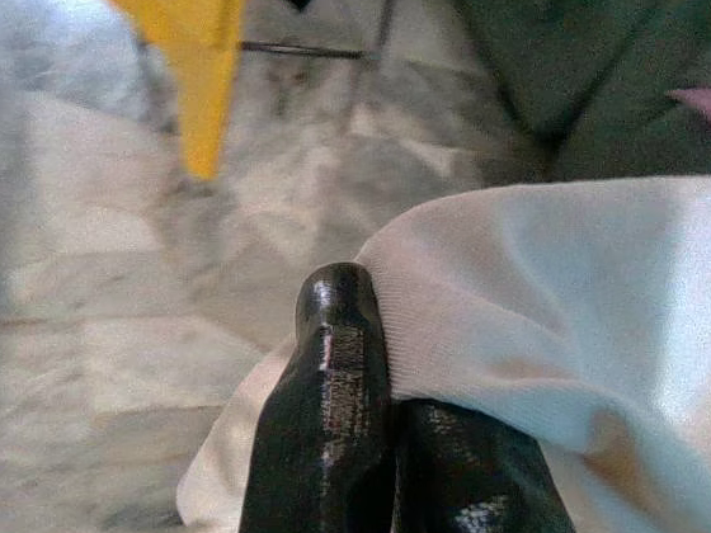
distance camera to the surface at (419, 263) (centimetres): 8.5
estimated depth of the surface at (648, 494) (centimetres): 7.2
deeper of the surface at (592, 293) and the surface at (19, 163): surface at (19, 163)
line length the surface at (9, 269) to the surface at (540, 446) (centimetres): 93.0
